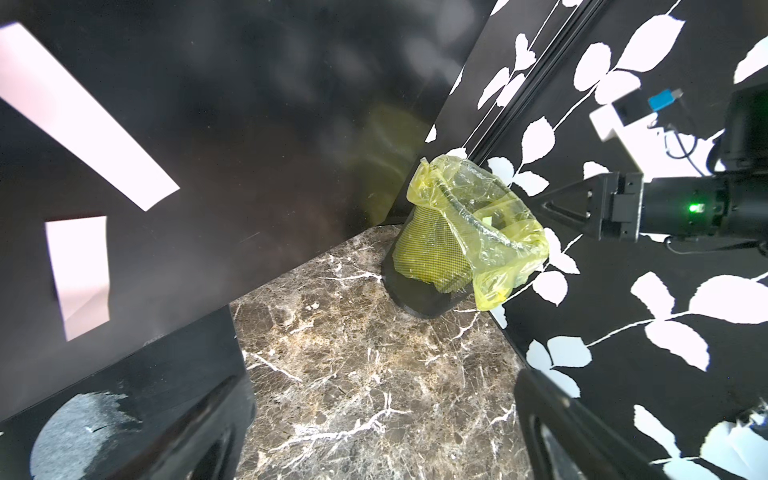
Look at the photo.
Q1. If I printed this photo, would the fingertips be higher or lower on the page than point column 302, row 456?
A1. Higher.

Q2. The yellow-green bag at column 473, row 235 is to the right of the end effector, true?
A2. Yes.

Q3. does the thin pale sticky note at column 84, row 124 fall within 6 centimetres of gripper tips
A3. No.

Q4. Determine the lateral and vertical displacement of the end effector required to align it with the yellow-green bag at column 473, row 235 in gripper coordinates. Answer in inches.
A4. 5.9 to the right, then 4.2 down

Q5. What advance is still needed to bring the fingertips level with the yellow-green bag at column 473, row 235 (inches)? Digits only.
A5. 12.4

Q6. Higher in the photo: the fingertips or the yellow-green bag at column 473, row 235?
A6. The yellow-green bag at column 473, row 235.

